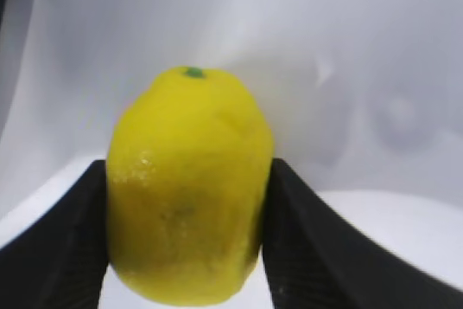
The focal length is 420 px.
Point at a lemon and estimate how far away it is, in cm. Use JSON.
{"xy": [191, 153], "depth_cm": 9.8}
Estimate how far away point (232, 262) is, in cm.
10.3
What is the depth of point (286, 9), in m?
0.123
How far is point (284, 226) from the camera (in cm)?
9.2
